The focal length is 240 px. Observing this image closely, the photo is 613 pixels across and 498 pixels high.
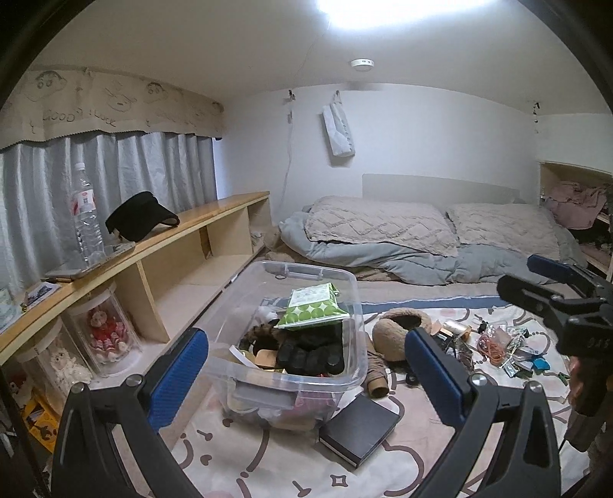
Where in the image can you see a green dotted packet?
(312, 310)

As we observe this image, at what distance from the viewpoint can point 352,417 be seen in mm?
347

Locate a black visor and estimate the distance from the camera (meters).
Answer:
[140, 217], 0.504 meters

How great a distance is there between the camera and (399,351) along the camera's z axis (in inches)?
18.97

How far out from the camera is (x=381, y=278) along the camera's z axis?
3.109 feet

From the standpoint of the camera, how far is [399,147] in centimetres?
115.5

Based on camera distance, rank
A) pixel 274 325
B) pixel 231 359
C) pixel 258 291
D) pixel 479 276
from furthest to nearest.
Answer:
pixel 479 276
pixel 258 291
pixel 274 325
pixel 231 359

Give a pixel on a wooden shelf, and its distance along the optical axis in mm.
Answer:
(161,238), 545 mm

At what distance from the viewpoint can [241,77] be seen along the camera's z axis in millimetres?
873

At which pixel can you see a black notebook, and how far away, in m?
(360, 429), 0.320 m

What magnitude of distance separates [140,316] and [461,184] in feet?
5.452

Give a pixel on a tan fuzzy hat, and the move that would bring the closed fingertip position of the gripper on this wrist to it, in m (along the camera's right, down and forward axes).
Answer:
[395,331], offset (0.209, 0.122, 0.367)

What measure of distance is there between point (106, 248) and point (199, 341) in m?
0.536

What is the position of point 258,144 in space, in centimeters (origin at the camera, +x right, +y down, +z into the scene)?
(-27.8, -72.0, 128.5)

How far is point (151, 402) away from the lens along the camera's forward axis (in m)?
0.059

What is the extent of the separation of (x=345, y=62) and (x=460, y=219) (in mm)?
948

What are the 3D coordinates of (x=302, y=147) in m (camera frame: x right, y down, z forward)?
(-0.009, -0.673, 1.254)

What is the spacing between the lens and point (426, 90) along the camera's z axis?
0.968 m

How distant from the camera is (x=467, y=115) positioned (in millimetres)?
966

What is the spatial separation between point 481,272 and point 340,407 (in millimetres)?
839

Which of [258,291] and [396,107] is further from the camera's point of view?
[396,107]

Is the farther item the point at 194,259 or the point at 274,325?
the point at 194,259

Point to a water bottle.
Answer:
(86, 222)
